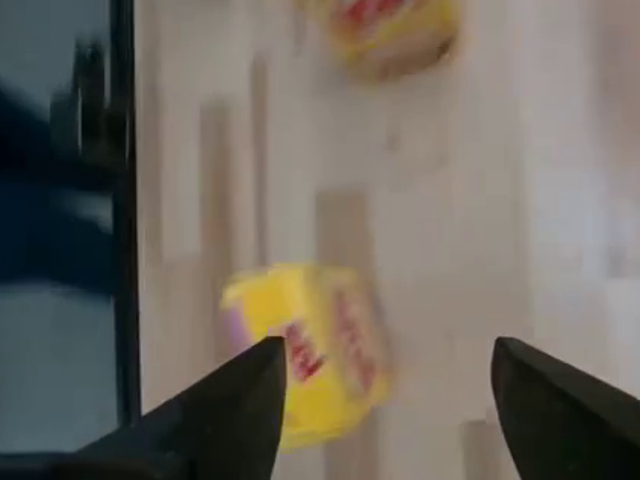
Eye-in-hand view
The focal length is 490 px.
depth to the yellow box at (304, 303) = 20.6 cm
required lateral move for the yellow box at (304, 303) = left
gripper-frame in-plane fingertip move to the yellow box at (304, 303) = 2.7 cm to the left, then 2.8 cm down
